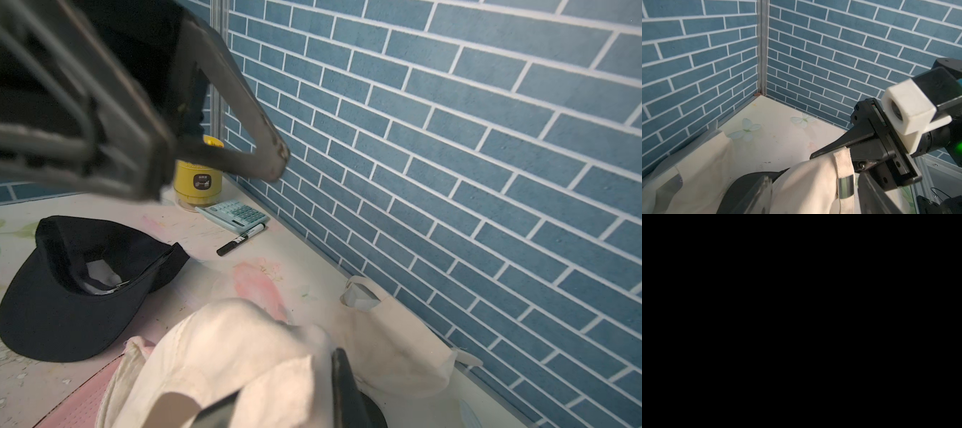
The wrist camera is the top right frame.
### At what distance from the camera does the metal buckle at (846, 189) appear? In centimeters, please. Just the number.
13.2

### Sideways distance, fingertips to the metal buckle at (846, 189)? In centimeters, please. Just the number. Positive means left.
-2.9

